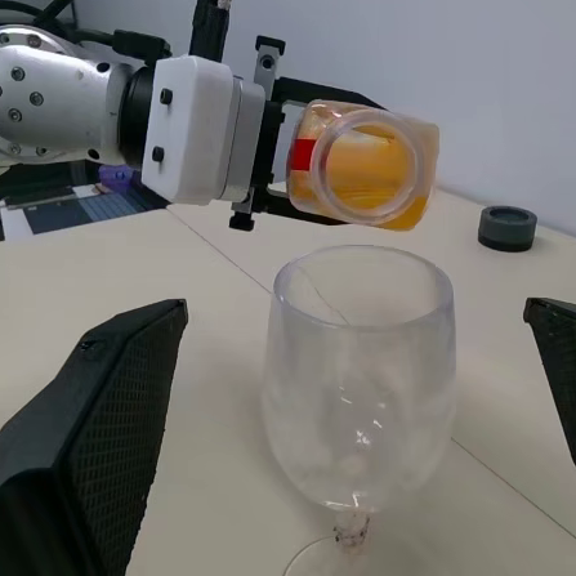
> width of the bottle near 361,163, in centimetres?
Maybe 5.6 cm.
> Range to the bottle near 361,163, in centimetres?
18.7 cm, roughly.
